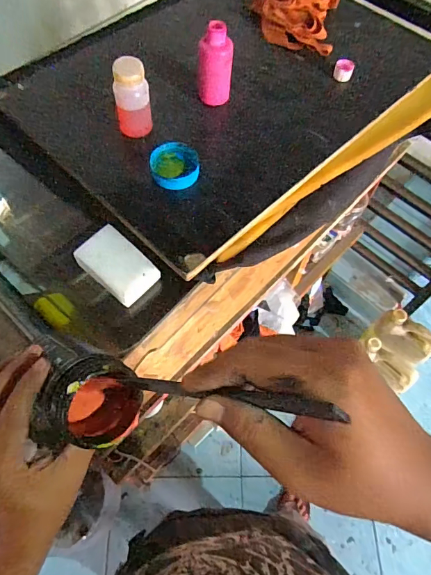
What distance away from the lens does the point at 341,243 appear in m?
1.230

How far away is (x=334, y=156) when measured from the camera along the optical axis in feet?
1.817

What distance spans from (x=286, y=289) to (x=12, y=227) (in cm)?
68.0

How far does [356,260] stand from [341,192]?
94.4 centimetres

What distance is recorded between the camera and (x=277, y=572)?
0.325 metres

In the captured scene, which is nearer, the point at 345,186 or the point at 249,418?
the point at 249,418

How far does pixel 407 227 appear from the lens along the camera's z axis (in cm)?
131.9

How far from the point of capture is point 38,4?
144.1cm

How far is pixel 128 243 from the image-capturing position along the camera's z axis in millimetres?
489

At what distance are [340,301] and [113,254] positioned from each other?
3.960 ft

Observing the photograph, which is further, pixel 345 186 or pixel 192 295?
pixel 345 186

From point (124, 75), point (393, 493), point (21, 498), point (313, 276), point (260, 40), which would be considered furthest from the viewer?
point (313, 276)

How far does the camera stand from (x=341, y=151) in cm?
55.6

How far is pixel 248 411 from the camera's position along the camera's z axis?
190 mm

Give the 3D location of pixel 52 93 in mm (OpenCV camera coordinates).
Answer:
(-229, -272, 577)

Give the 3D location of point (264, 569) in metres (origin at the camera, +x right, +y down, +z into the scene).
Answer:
(0.039, 0.222, 0.323)

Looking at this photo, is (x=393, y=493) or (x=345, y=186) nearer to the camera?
(x=393, y=493)

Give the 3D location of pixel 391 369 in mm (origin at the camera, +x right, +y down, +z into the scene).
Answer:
(514, 238, 1195)

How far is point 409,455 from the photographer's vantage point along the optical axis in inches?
7.46

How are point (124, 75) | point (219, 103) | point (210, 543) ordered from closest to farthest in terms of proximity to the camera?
point (210, 543)
point (124, 75)
point (219, 103)

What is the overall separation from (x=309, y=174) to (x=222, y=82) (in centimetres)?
17.3

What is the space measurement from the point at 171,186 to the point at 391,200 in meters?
1.036

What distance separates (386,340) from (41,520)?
1.156 meters
